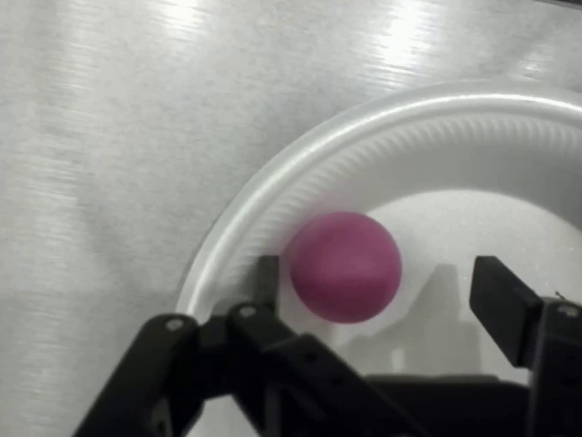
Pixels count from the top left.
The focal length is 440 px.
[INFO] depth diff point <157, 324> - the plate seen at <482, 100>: -4 cm.
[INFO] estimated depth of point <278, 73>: 17 cm.
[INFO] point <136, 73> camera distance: 17 cm.
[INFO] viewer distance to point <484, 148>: 17 cm.
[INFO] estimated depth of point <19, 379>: 18 cm.
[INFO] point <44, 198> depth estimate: 17 cm.
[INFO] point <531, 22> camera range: 18 cm.
